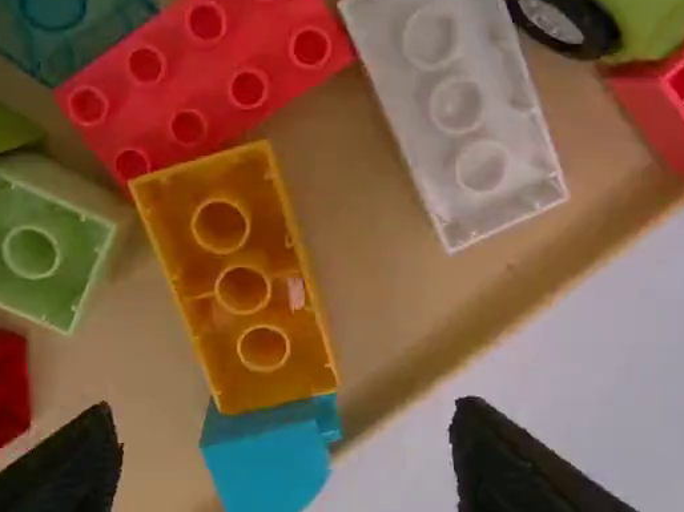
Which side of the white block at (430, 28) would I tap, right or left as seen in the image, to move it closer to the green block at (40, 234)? right
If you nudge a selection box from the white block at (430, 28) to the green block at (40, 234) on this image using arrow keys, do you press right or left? left
